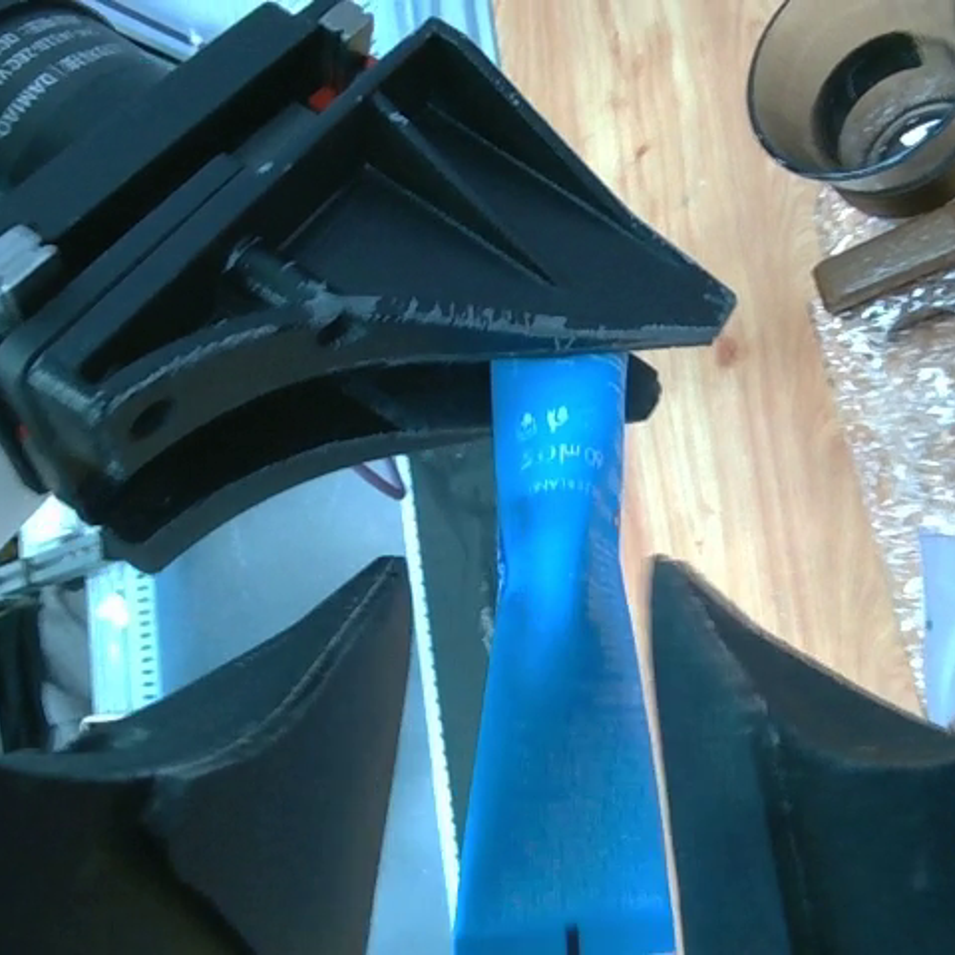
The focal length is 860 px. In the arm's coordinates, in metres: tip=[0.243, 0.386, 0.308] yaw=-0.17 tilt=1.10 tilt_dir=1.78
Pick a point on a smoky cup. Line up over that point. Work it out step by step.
Smoky cup: at (868, 90)
Going straight down, the gripper lands at: (513, 575)
Error right in the image ≈ 0.009 m
Error up in the image ≈ 0.198 m
Image right, in the arm's axes = (cos(yaw), sin(yaw)) = (cos(-0.17), sin(-0.17)) = (0.986, -0.169)
Image up, in the arm's axes = (-sin(yaw), cos(yaw)) = (0.169, 0.986)
Move = error right × image right + error up × image up = 0.009 × (0.986, -0.169) + 0.198 × (0.169, 0.986) = (0.042, 0.194) m
Goal = tip + move = (0.243, 0.386) + (0.042, 0.194) = (0.285, 0.580) m
Length of the move = √(0.042² + 0.194²) = 0.198 m
Lined up already (within 0.02 m)? 0.198 ≥ 0.02, so no
